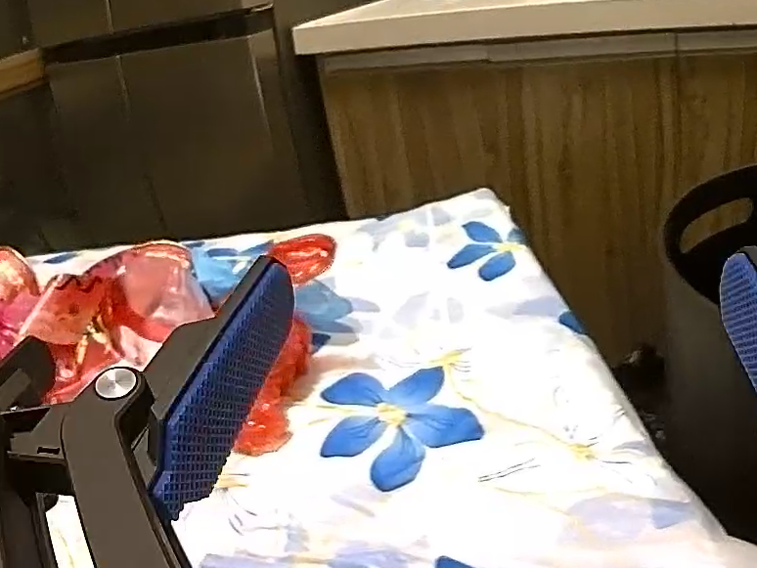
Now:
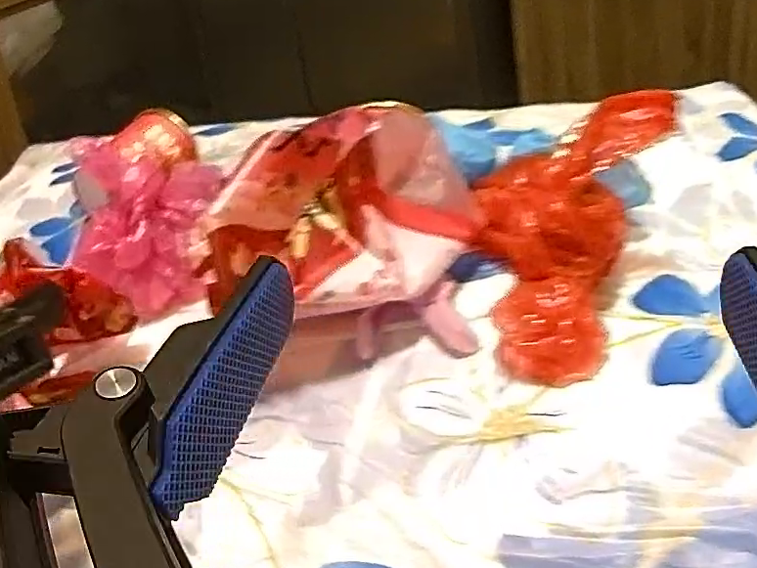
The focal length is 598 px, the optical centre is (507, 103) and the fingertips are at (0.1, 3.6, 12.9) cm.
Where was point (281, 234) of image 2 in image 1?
[72, 347]
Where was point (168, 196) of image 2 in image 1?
[7, 319]
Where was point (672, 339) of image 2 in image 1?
[345, 423]
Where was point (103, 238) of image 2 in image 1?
out of view
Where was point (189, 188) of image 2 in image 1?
[20, 313]
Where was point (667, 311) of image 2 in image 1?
[348, 402]
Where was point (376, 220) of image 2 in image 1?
[128, 337]
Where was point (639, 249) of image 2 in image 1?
[341, 352]
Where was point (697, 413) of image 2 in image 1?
[351, 478]
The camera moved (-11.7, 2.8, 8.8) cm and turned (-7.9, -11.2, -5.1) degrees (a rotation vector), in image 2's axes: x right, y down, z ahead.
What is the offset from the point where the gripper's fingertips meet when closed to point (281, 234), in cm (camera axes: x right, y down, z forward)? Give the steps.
Match in image 1: (72, 347)
Lens distortion: too large to triangulate
Depth by eye ≈ 23.1 cm
Right of the camera ≈ -9.4 cm
Down from the camera ≈ 5.4 cm
Offset = (right, down, depth) - fingertips = (-9.4, 5.4, 23.1) - (0.1, 3.6, 12.9) = (-9.5, 1.8, 10.2) cm
Is that point where the fingertips would close? no
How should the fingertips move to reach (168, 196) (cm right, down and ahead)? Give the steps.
Match in image 1: (7, 319)
Lens distortion: too large to triangulate
Depth by eye ≈ 27.7 cm
Right of the camera ≈ -17.9 cm
Down from the camera ≈ 4.9 cm
Offset = (right, down, depth) - fingertips = (-17.9, 4.9, 27.7) - (0.1, 3.6, 12.9) = (-18.0, 1.3, 14.8) cm
Is that point where the fingertips would close? no
